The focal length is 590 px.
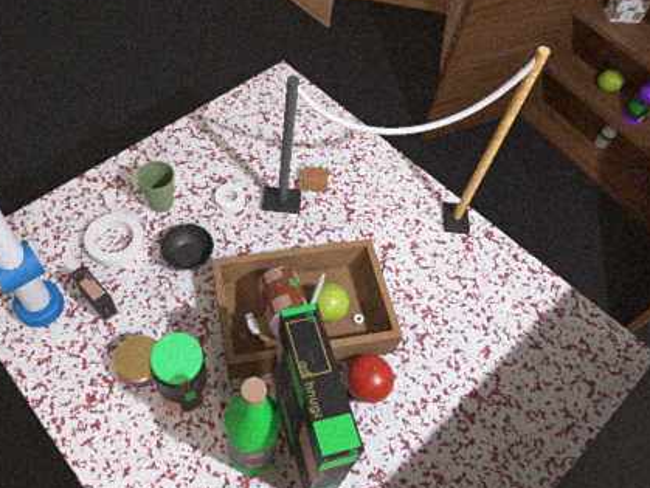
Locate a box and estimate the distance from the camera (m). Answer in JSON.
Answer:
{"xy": [95, 293], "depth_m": 0.989}

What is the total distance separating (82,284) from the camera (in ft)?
3.267

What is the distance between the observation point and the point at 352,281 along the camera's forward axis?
1141 mm

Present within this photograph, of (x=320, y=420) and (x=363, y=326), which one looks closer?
(x=320, y=420)

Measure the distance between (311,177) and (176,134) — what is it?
1.086ft

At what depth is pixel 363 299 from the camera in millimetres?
1122

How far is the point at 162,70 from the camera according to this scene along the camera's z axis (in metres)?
2.283

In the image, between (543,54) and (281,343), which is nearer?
(281,343)

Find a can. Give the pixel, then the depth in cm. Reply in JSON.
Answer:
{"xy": [134, 361], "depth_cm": 96.9}

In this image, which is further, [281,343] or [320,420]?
[281,343]

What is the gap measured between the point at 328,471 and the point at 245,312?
39.5 cm

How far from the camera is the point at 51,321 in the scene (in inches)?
39.93

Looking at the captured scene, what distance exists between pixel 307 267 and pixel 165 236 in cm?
28.1

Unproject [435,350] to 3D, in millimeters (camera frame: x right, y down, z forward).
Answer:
(196, 193, 1087)

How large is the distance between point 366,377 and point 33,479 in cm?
101.2

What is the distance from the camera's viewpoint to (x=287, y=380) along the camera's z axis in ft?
2.716

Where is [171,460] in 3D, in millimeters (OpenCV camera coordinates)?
(-246, 346, 928)

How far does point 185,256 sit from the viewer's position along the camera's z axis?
112.4cm

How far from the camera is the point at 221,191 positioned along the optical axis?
1199mm
